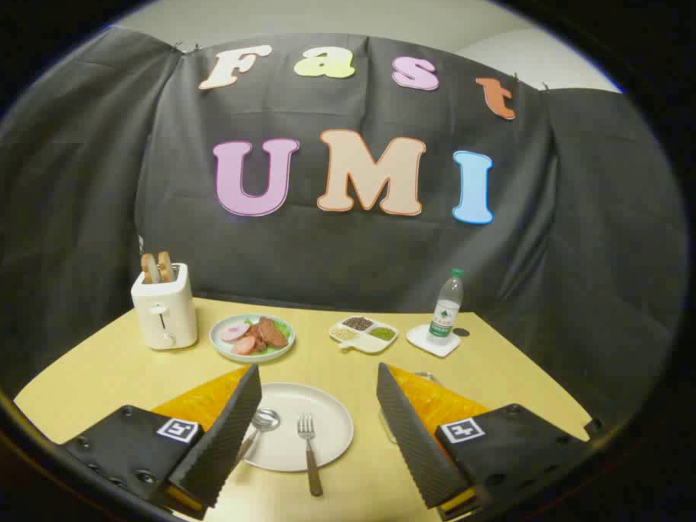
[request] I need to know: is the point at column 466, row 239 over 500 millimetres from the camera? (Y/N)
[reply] Y
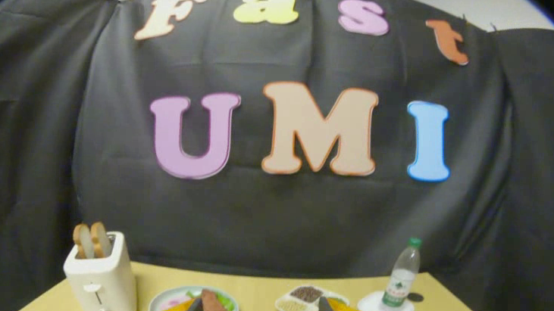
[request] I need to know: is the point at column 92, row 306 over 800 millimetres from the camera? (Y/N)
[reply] N
